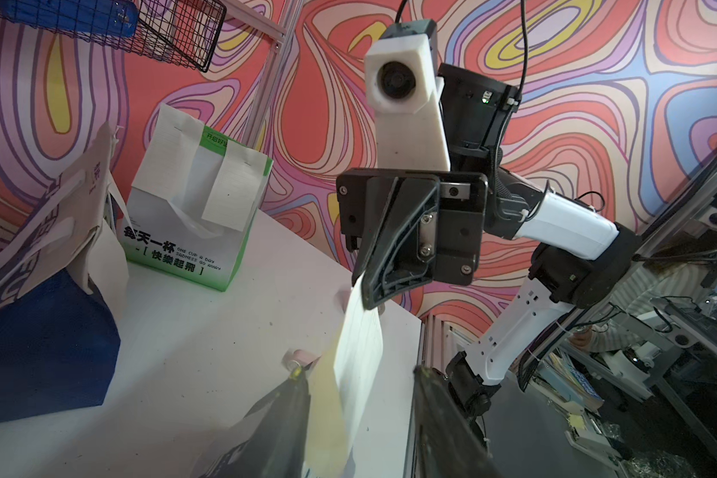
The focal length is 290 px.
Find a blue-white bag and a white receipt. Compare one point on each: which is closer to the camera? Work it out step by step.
Blue-white bag: at (32, 337), depth ≈ 26.4 cm
White receipt: at (232, 199), depth ≈ 51.3 cm
Compare the depths: 26.4 < 51.3
Closer to the camera: blue-white bag
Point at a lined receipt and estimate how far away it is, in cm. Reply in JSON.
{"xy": [344, 372], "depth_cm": 11.8}
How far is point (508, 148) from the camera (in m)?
0.705
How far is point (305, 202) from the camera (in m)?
0.909
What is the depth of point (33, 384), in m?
0.291
